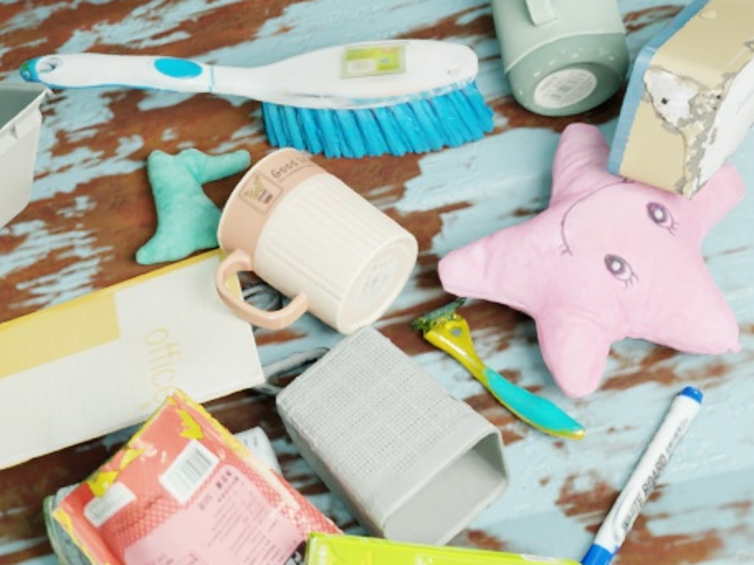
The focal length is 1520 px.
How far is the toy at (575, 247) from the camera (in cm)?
94.4
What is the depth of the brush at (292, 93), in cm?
104.6
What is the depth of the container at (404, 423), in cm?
92.1
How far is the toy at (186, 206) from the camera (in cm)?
107.0
